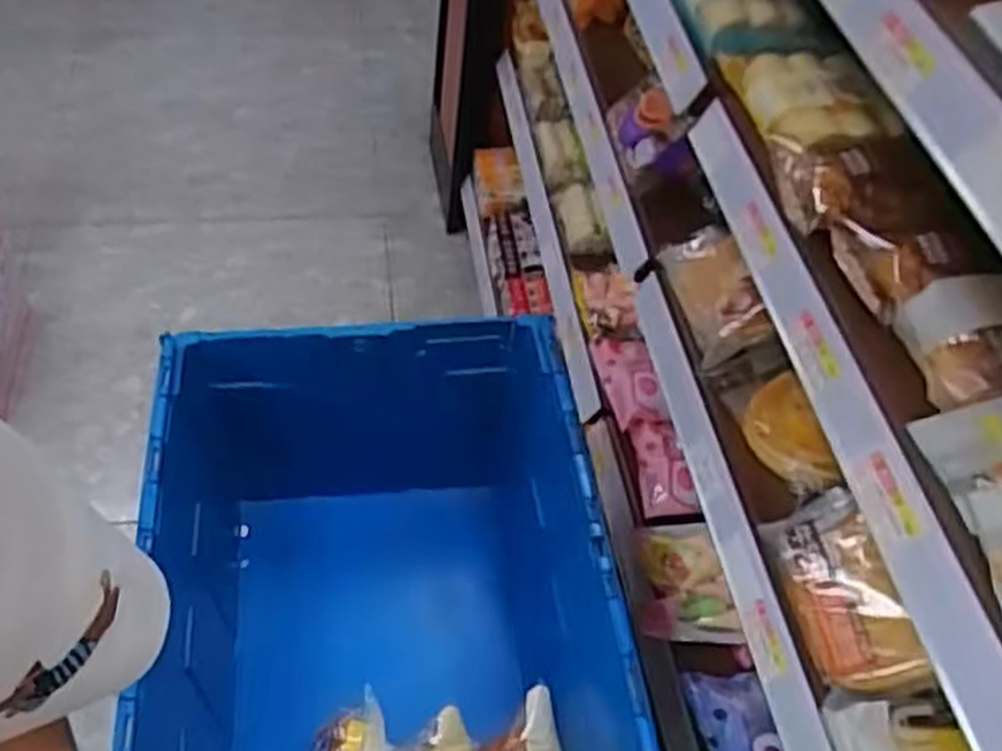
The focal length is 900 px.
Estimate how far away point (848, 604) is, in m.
0.674
